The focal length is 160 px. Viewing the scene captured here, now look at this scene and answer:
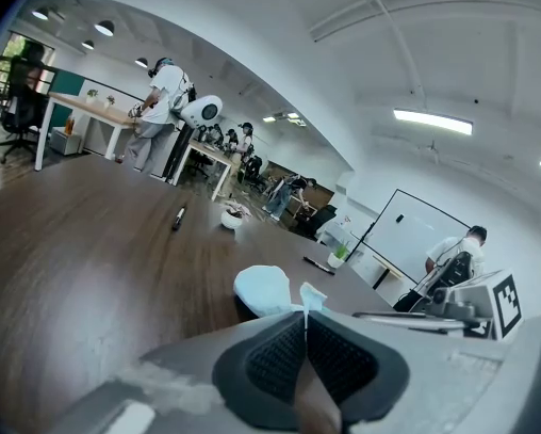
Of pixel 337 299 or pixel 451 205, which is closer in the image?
pixel 337 299

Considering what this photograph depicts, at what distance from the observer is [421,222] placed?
138.7cm

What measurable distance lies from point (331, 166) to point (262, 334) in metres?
4.548

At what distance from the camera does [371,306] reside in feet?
1.451

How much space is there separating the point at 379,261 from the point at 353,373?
2.894 meters

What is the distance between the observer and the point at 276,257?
460mm

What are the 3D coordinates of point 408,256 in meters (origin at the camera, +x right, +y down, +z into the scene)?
(1.579, 0.442, 1.405)

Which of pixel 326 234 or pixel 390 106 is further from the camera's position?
pixel 326 234

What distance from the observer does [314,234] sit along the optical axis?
3.461m

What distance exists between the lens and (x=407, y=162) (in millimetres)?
2520

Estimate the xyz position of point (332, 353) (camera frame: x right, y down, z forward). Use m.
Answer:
(0.032, 0.077, 0.067)

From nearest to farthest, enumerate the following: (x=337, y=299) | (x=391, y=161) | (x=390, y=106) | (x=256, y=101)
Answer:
(x=337, y=299)
(x=390, y=106)
(x=391, y=161)
(x=256, y=101)

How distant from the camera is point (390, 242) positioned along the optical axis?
1620mm

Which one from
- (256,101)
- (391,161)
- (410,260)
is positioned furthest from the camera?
(256,101)

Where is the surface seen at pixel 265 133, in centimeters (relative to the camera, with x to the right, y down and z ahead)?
(-23.3, -286.7, 533.5)

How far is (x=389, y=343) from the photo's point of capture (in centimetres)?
4.4

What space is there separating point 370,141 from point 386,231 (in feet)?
8.683

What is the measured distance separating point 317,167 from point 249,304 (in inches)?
184.21

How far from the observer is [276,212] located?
3.953m

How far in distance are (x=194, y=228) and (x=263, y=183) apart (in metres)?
5.070

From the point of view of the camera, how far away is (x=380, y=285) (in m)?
2.299

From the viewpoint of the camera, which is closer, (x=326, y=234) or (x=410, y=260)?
(x=410, y=260)

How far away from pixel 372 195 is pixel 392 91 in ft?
6.788
